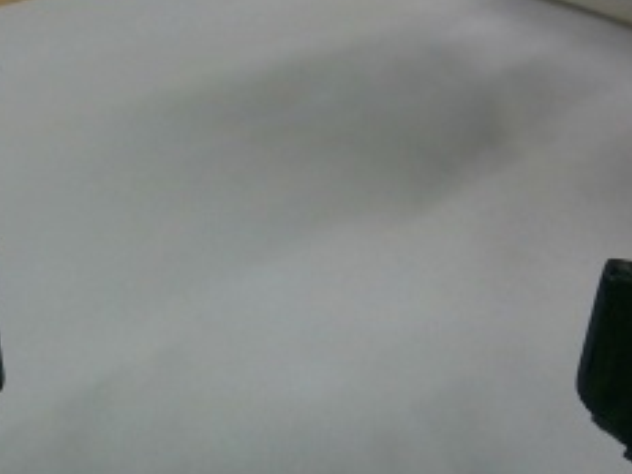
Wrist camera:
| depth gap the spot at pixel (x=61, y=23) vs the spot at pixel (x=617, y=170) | 7.6 cm |
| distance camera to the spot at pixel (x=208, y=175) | 24.4 cm |
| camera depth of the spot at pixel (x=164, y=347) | 17.7 cm |
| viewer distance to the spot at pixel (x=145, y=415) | 15.9 cm |
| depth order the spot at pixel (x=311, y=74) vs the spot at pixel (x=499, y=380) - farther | The spot at pixel (x=311, y=74) |
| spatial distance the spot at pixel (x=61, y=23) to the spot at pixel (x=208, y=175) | 18.5 cm |
